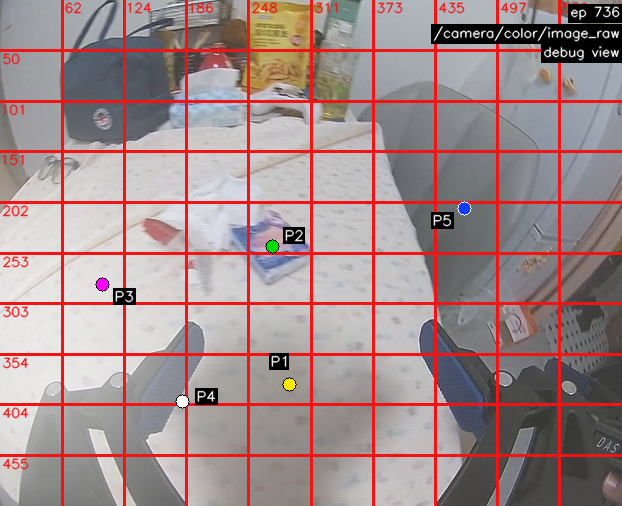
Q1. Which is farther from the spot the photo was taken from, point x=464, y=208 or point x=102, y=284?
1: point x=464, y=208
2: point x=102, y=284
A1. 1

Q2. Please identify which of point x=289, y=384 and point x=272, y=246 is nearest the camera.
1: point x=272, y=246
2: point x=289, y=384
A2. 2

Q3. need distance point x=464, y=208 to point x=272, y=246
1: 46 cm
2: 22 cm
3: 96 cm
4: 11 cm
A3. 1

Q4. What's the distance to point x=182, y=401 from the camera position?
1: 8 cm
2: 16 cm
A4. 2

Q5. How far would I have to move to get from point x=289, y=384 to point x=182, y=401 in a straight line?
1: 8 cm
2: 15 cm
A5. 1

